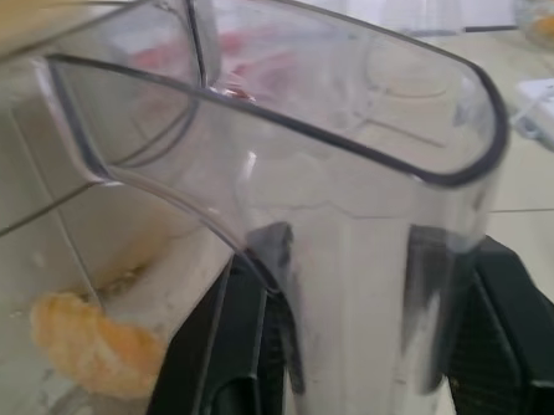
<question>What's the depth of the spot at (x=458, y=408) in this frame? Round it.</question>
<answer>Roughly 3in.</answer>
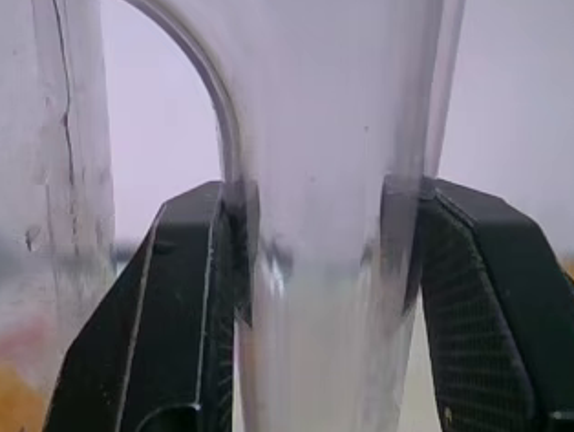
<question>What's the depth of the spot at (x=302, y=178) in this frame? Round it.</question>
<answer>Roughly 3in.</answer>
